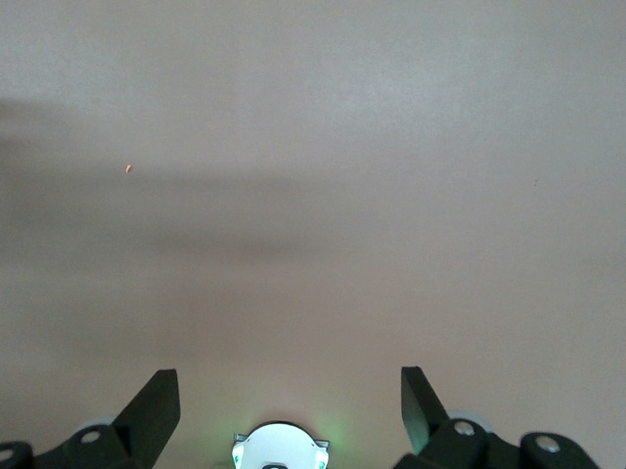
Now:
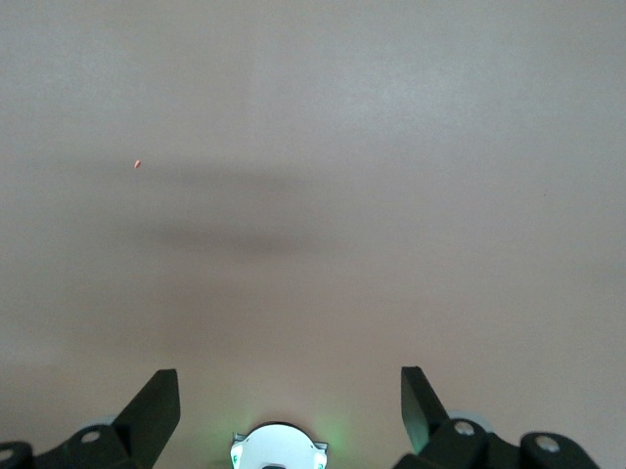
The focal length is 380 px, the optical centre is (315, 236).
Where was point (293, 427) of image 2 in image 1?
[294, 426]
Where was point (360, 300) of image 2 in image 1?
[355, 297]
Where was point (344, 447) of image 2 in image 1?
[346, 445]
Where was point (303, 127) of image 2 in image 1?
[291, 126]
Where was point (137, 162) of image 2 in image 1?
[128, 167]
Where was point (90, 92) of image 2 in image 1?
[79, 99]
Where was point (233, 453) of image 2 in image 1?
[234, 454]
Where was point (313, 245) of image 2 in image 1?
[306, 243]
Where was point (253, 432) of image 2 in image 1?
[254, 432]
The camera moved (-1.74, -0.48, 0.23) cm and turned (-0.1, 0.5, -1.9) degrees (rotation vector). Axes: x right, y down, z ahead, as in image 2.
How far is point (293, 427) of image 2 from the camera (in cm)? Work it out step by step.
Match in image 1: (294, 426)
Lens distortion: small
Corrected for the turn = (294, 426) rotated by (0.1, -0.5, 1.9) degrees = (284, 424)
Shift in x = 284 - 293 = -9 px, too small to triangulate
Depth by eye ~ 72.7 cm
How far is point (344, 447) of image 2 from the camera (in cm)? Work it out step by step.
Match in image 1: (346, 445)
Lens distortion: small
Corrected for the turn = (346, 445) rotated by (0.1, -0.5, 1.9) degrees = (336, 445)
Shift in x = 336 - 344 = -8 px, too small to triangulate
Depth by eye ~ 73.7 cm
